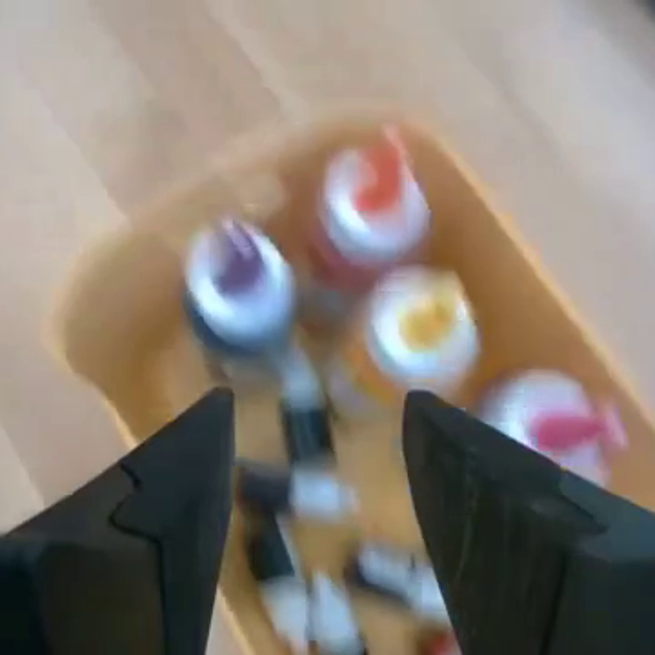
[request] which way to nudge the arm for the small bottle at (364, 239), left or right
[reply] right
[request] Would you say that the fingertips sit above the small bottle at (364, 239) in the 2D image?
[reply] no
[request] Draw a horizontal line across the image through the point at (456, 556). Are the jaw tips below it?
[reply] no
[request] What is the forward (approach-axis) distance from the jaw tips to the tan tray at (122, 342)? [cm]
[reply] 11.5 cm
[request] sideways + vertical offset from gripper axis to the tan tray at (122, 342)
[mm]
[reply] left: 64 mm, down: 30 mm
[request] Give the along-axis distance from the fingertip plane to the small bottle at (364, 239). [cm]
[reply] 7.4 cm
